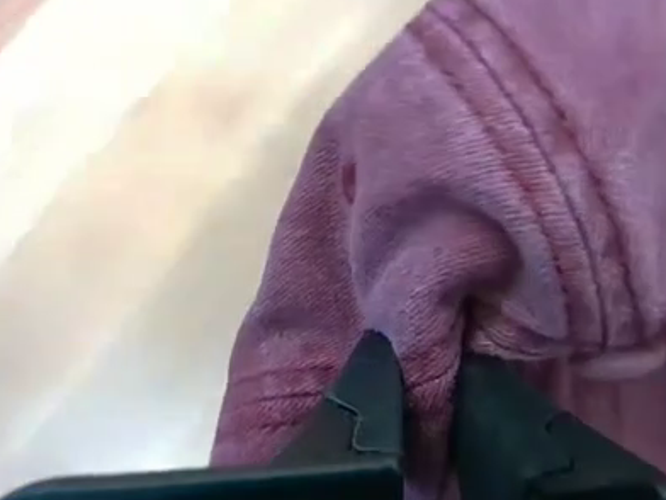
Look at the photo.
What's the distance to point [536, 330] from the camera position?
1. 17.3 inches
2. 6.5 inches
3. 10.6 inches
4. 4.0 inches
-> 4.
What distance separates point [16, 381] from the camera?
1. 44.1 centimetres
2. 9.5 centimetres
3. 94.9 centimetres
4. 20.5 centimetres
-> 4.
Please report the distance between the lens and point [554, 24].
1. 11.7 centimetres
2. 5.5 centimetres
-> 1.
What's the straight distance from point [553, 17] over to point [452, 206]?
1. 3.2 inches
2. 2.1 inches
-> 2.
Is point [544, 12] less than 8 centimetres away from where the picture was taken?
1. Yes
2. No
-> 2.
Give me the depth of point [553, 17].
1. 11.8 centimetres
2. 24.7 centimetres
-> 1.
